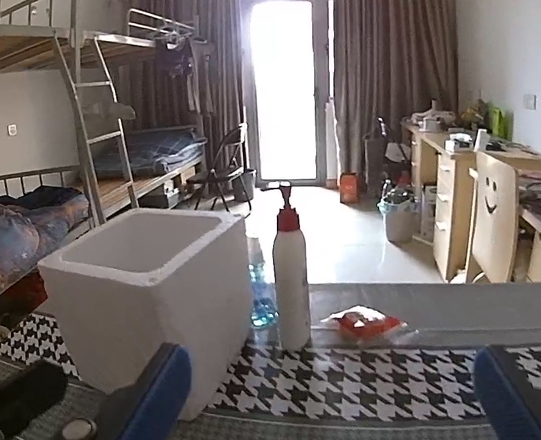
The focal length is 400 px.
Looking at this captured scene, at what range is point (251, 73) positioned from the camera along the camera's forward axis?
3.782 meters

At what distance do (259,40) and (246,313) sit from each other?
3775mm

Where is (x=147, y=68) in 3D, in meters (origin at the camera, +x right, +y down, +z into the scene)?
(-1.344, -1.594, 3.835)

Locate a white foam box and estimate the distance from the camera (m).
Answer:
(151,291), 0.298 m

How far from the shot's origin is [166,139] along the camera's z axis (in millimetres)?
3578

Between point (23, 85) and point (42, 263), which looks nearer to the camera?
point (42, 263)

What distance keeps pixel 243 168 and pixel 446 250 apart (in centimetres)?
199.2

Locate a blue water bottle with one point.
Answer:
(260, 298)

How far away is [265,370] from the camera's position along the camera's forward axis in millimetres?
424

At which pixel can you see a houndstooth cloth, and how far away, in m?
(395, 381), 0.380 m

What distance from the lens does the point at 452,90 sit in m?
3.325

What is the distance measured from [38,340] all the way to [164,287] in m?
0.346

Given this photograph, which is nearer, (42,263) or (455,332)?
(42,263)

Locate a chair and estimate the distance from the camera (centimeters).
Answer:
[491, 214], 109.7 centimeters

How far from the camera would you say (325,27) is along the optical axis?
11.653ft

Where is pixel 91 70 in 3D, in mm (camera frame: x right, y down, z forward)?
(-1729, -1401, 3267)

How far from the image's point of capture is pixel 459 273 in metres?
1.795

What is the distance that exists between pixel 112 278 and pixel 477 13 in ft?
10.783

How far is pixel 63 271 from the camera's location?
336mm

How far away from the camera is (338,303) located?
1.774 feet

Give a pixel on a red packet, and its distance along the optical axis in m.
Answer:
(366, 321), 0.452 m

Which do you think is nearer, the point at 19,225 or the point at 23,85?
the point at 19,225
